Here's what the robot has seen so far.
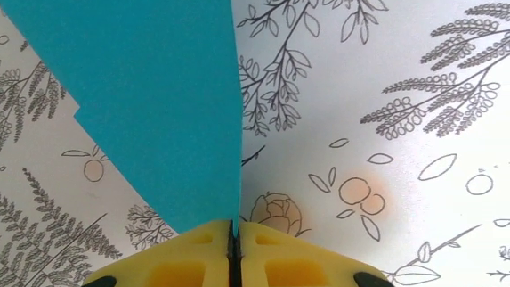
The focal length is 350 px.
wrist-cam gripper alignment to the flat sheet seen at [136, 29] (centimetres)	left by 3, then up by 5
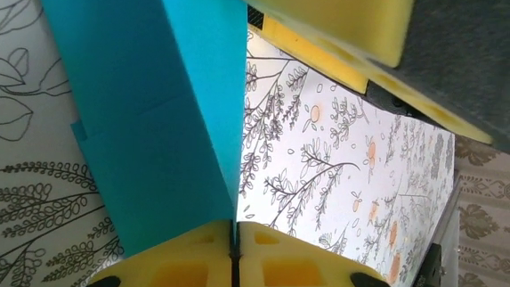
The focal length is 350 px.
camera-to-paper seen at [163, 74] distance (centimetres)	8
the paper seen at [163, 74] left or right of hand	left
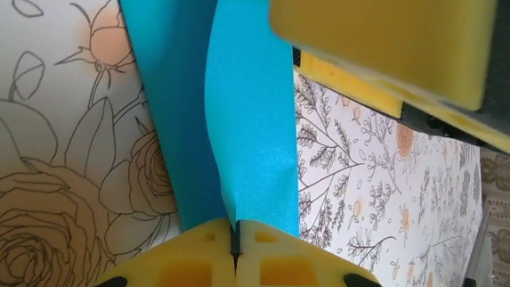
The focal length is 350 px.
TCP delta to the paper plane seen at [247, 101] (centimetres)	right by 0, then up by 3, then forward by 3
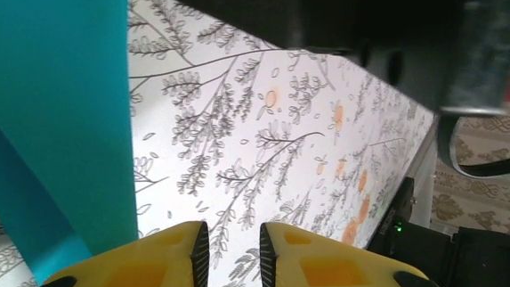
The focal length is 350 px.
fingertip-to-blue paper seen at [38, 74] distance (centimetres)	7
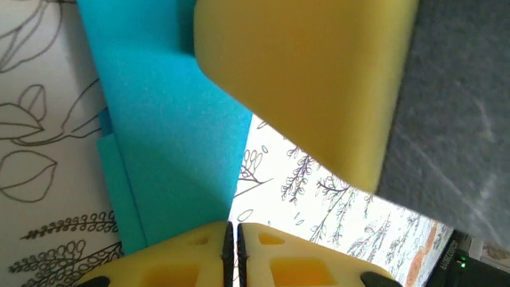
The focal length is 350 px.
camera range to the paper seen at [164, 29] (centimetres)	7
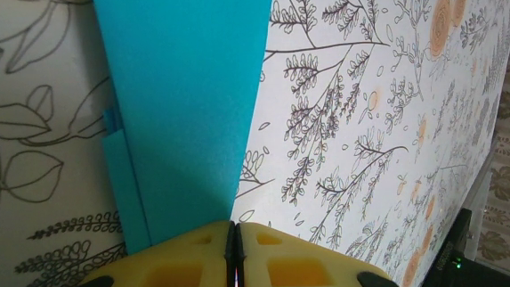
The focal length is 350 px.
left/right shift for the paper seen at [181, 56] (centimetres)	left by 1
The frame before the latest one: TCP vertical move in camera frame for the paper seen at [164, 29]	up
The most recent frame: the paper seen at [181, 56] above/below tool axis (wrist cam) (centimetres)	up by 5
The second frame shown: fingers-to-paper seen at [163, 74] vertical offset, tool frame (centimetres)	up by 5
